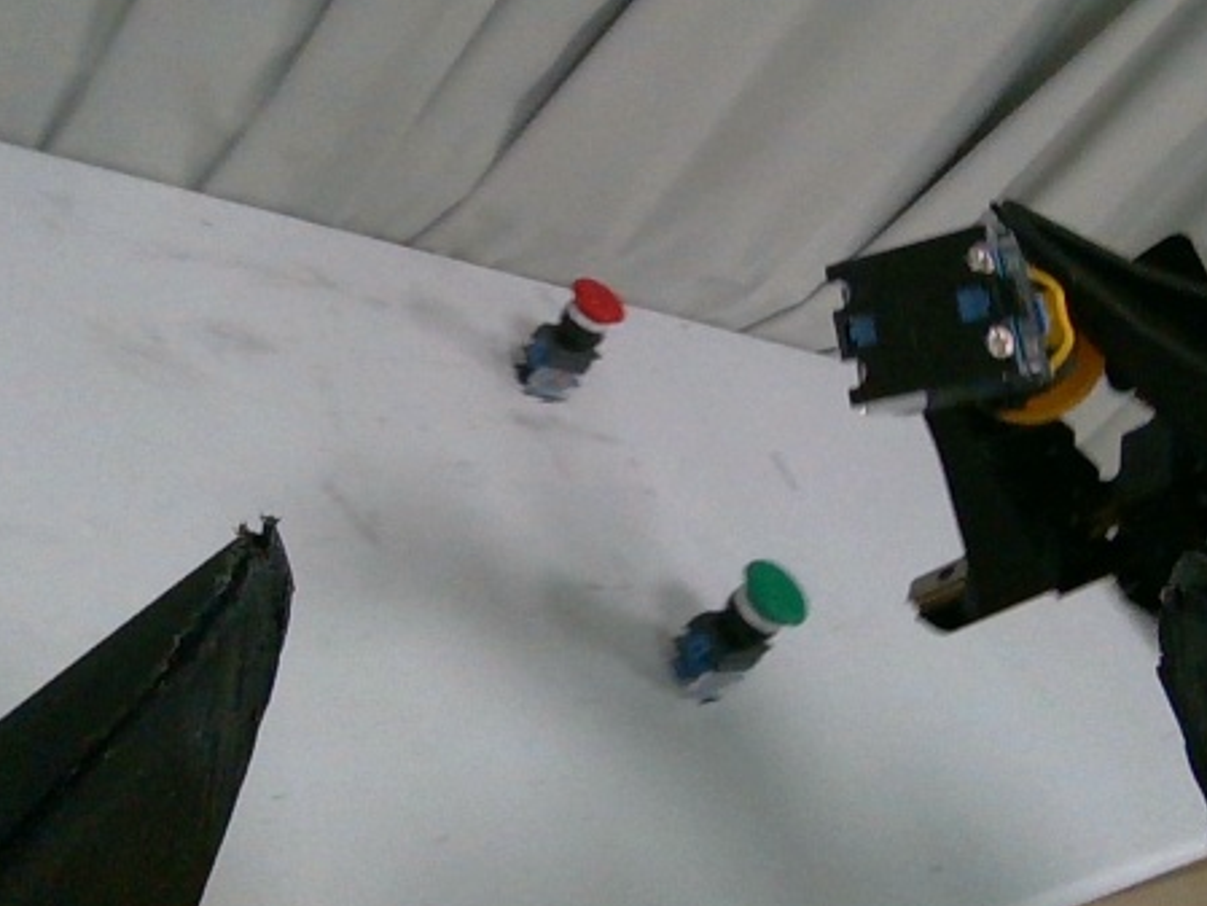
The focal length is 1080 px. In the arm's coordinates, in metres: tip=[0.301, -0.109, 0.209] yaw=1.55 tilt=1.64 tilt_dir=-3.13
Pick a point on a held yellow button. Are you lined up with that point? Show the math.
Held yellow button: pixel (1014, 340)
Where the gripper would land if it went straight down: below the image
Error right in the image ≈ 0.070 m
Error up in the image ≈ 0.094 m
Image right, in the arm's axes = (cos(yaw), sin(yaw)) = (cos(1.55), sin(1.55)) = (0.021, 1.000)
Image up, in the arm's axes = (-sin(yaw), cos(yaw)) = (-1.000, 0.021)
Move = error right × image right + error up × image up = 0.070 × (0.021, 1.000) + 0.094 × (-1.000, 0.021) = (-0.093, 0.072) m
Goal = tip + move = (0.301, -0.109) + (-0.093, 0.072) = (0.208, -0.037) m
Length of the move = √((-0.093)² + 0.072²) = 0.118 m
Lined up (within 0.02 m)? 0.118 ≥ 0.02, so no
